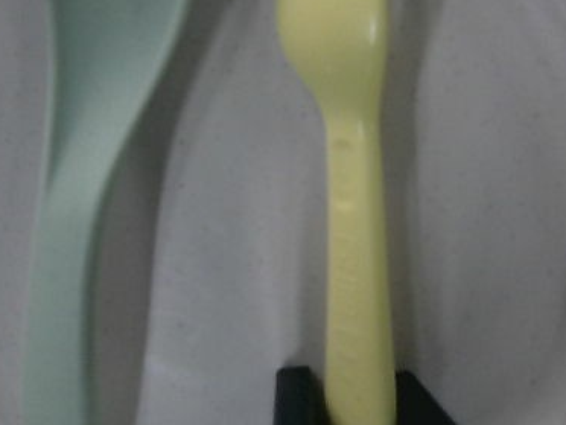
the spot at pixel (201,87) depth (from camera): 149 mm
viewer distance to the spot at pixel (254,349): 159 mm
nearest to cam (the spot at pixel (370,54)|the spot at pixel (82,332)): the spot at pixel (370,54)
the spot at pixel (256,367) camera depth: 160 mm
